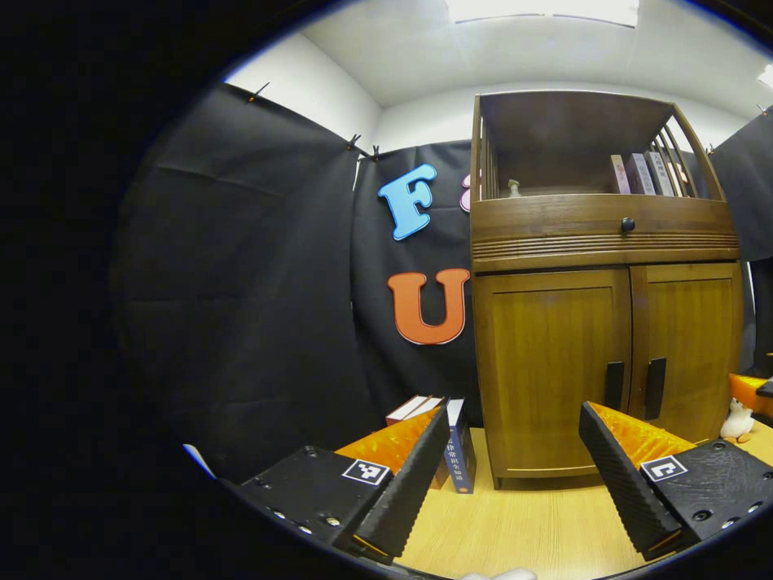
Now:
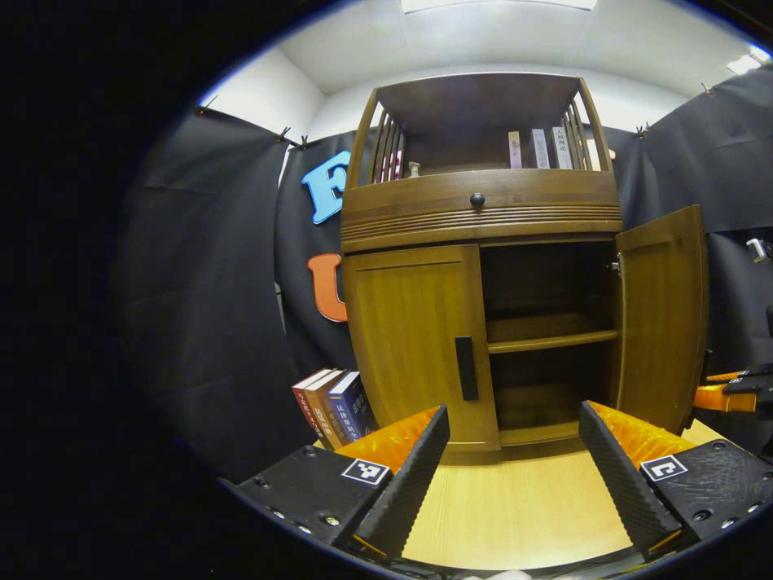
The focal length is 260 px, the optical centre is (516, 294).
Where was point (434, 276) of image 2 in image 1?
[584, 301]
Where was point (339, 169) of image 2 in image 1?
[421, 183]
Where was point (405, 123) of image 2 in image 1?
[499, 138]
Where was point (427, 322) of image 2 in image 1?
[573, 350]
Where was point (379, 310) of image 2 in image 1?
[519, 337]
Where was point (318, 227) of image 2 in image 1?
[399, 243]
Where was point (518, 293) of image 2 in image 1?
hidden
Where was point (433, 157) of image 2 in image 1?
[528, 176]
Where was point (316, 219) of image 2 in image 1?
[397, 235]
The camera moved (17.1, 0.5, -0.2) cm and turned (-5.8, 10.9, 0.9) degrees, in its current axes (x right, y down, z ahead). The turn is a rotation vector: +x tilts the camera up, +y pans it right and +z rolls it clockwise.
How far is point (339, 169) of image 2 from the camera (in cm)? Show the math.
In image 1: (421, 183)
Lens distortion: too large to triangulate
Depth ≈ 76.2 cm
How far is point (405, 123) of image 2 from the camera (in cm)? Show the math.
In image 1: (499, 138)
Lens distortion: too large to triangulate
Depth ≈ 59.5 cm
